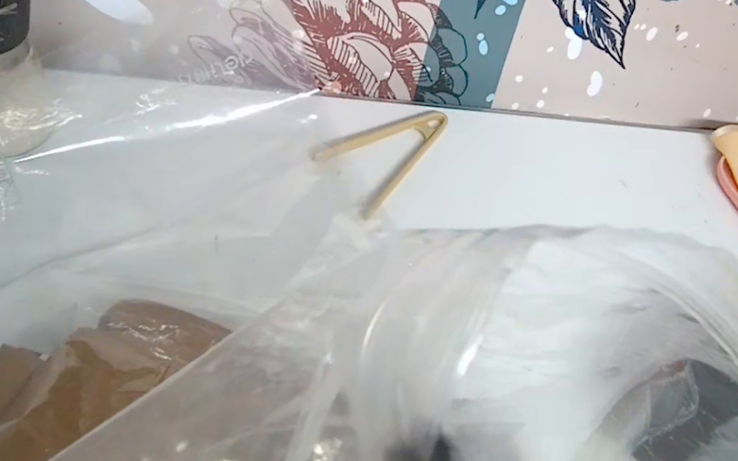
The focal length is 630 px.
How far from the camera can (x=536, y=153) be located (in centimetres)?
61.2

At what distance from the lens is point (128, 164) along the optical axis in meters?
0.503

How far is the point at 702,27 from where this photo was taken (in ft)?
2.070

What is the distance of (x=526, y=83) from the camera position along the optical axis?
25.84 inches

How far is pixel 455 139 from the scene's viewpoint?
59.5cm

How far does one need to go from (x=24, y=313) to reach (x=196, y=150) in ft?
0.529

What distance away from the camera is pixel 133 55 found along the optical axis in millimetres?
568

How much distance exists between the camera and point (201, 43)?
0.568 meters

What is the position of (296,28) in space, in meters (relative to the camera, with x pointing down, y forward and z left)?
(-0.175, 0.567, 0.065)

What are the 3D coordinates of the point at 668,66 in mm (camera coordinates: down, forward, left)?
(-171, 666, -334)

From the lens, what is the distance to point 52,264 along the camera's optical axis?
45.1 centimetres

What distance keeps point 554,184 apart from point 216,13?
34.1 cm

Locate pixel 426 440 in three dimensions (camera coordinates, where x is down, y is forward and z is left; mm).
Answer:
(27, 97, -9)

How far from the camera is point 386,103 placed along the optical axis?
63.9 cm
